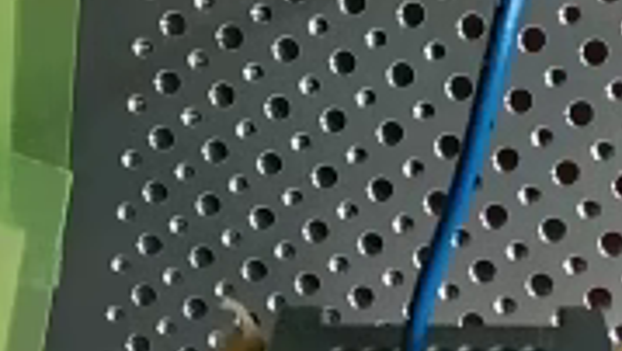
Seen from the camera, pixel (178, 116) lies at a depth of 0.37 m.
From the viewpoint of this photo, pixel (276, 57) is 0.36 m away.
The scene depth at pixel (172, 112) is 0.37 m.
The estimated depth of pixel (286, 279) from the camera is 0.37 m.
The photo places pixel (564, 269) at a depth of 0.34 m.
By my estimate, pixel (349, 276) is 0.37 m from the camera.
The range from the camera to pixel (175, 349) is 0.39 m.
